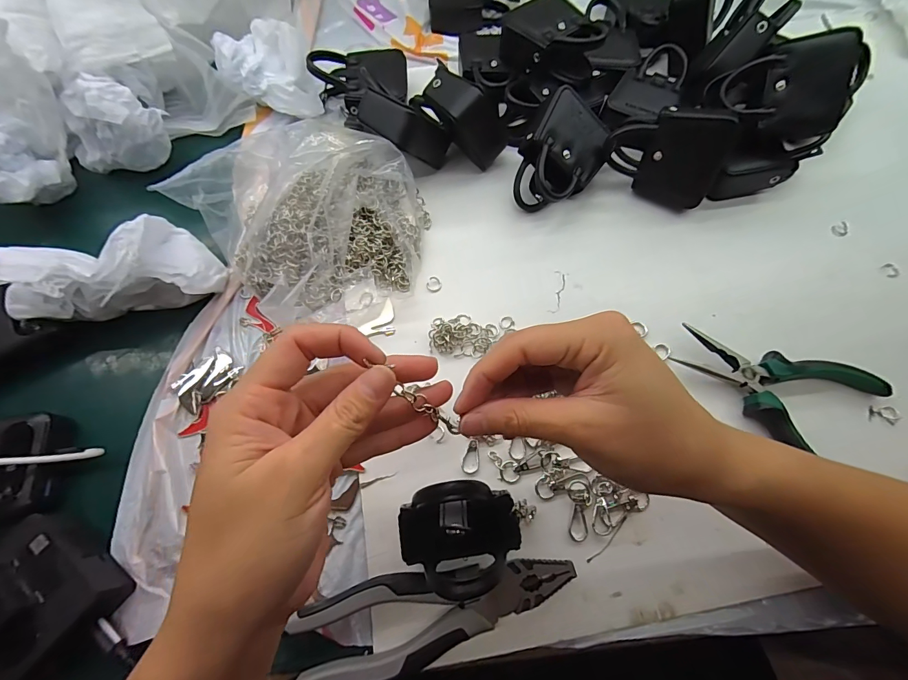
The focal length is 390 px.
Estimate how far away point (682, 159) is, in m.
0.330
